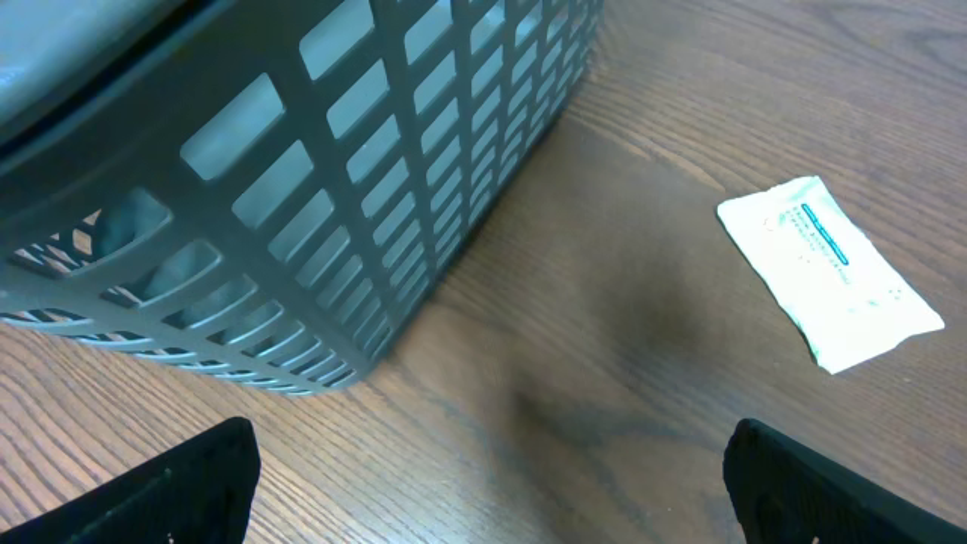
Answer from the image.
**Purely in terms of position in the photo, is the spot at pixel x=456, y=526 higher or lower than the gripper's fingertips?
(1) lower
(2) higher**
(1) lower

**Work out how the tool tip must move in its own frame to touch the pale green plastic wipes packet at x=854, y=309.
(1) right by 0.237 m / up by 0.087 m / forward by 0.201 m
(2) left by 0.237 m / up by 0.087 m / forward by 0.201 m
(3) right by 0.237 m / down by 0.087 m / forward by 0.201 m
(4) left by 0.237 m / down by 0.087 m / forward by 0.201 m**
(3) right by 0.237 m / down by 0.087 m / forward by 0.201 m

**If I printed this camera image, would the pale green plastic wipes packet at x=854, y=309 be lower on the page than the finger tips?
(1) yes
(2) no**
(2) no

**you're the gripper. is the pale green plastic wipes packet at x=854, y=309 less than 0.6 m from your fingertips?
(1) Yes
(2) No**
(1) Yes

